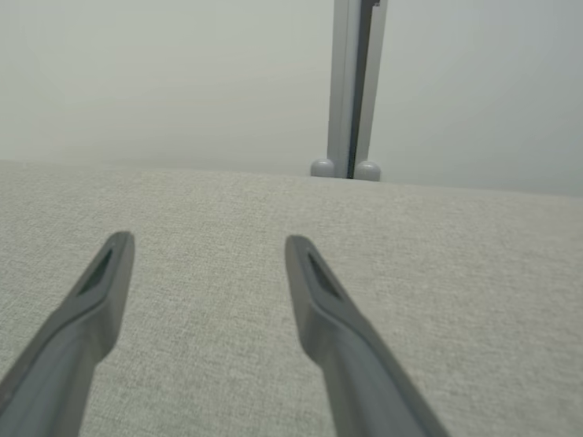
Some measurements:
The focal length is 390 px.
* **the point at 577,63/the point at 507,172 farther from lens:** The point at 507,172
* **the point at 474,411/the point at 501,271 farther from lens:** The point at 501,271
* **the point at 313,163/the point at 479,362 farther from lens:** The point at 313,163
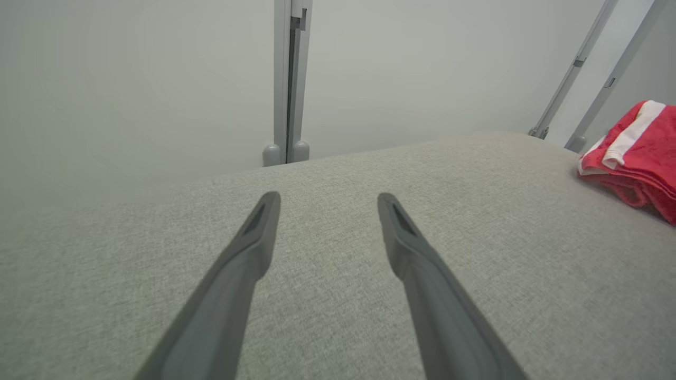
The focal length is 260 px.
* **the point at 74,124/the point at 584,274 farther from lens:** The point at 74,124
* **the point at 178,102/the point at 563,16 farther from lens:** The point at 563,16
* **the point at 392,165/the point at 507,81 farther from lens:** The point at 507,81
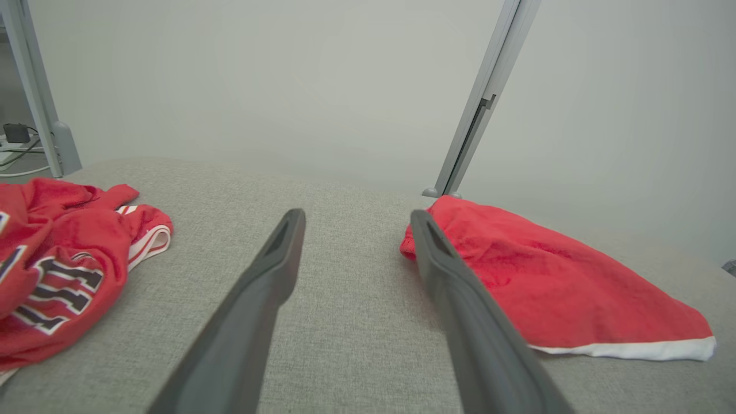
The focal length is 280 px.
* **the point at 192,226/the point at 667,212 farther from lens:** The point at 667,212
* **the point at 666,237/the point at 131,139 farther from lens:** The point at 666,237
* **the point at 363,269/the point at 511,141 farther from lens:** The point at 511,141
